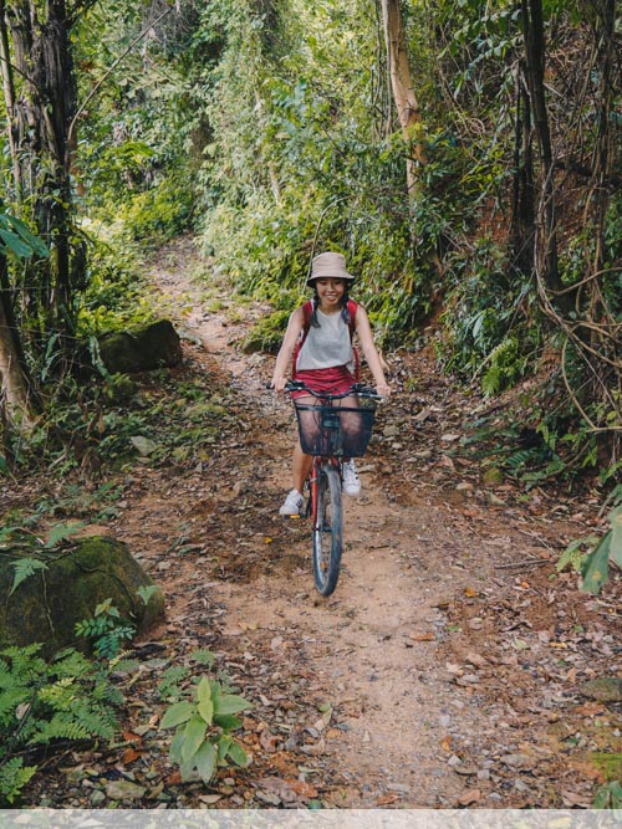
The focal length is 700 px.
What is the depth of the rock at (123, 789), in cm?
306.1
